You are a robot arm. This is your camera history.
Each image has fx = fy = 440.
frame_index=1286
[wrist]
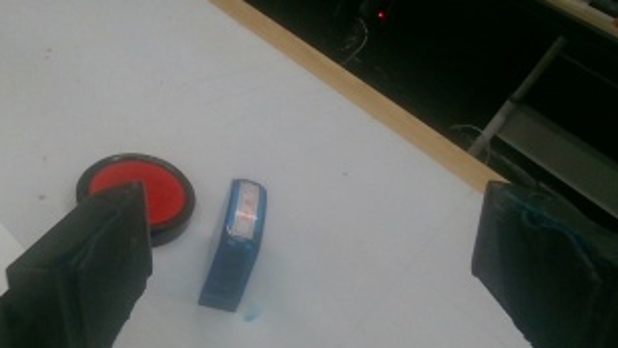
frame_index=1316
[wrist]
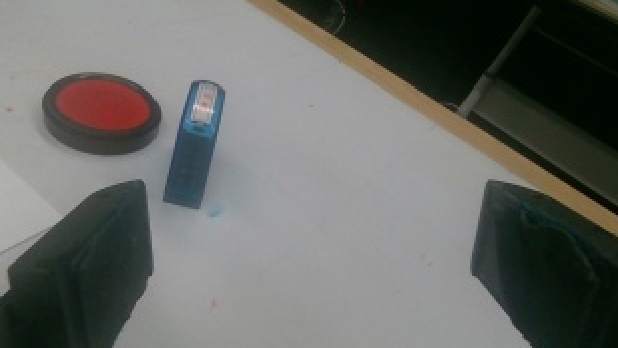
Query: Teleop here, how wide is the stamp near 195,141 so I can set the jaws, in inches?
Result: 0.8
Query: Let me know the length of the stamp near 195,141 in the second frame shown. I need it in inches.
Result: 2.7
